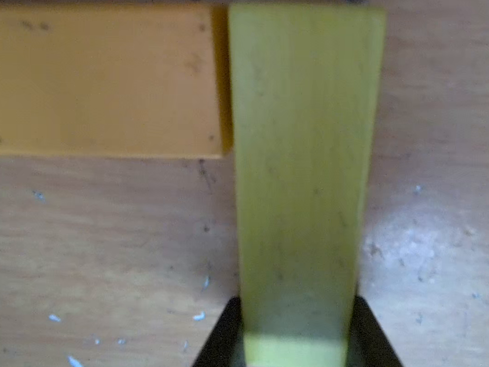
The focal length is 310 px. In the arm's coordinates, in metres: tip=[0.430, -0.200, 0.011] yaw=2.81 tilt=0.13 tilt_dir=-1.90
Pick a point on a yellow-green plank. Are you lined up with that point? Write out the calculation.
Yellow-green plank: at (291, 236)
Spot straight below the gripper: (291, 313)
Gap right in the picture ~ 0.001 m
Gap up in the picture ~ 0.035 m
Picture right, in the arm's axes = (cos(yaw), sin(yaw)) = (cos(2.81), sin(2.81)) = (-0.946, 0.326)
Picture up, in the arm's axes = (-sin(yaw), cos(yaw)) = (-0.326, -0.946)
Move = gap right * picture right + gap up * picture up = 0.001 * (-0.946, 0.326) + 0.035 * (-0.326, -0.946) = (-0.012, -0.033) m
New position = tip + move = (0.430, -0.200) + (-0.012, -0.033) = (0.418, -0.233) m
Distance to move = sqrt((-0.012)**2 + (-0.033)**2) = 0.035 m
Lined up (within 0.02 m)? 0.035 >= 0.02, so no
